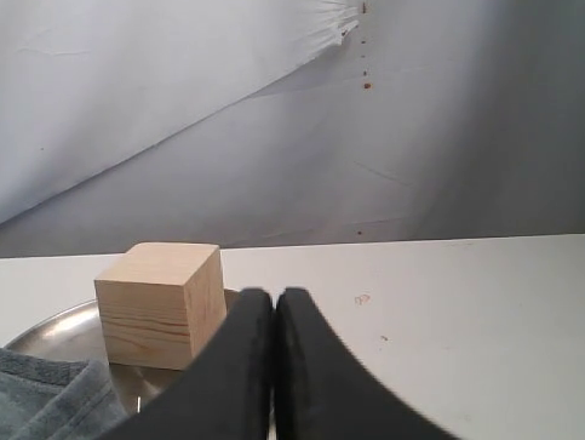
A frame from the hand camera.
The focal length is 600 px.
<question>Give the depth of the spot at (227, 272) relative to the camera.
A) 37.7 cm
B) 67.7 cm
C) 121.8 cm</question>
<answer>B)</answer>
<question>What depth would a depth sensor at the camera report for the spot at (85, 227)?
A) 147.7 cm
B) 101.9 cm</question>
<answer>B)</answer>
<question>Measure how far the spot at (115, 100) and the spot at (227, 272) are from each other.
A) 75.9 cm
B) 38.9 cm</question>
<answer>B)</answer>
